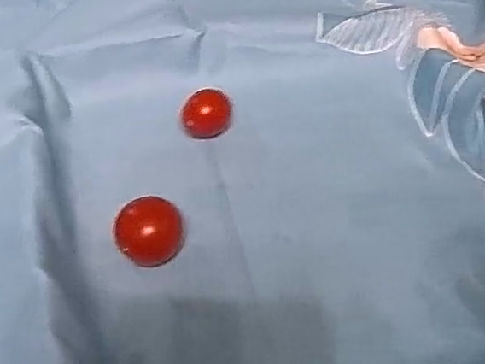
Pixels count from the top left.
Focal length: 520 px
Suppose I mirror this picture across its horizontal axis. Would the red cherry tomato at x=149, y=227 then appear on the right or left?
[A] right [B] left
[B]
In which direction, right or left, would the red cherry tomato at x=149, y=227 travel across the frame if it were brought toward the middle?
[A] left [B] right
[B]
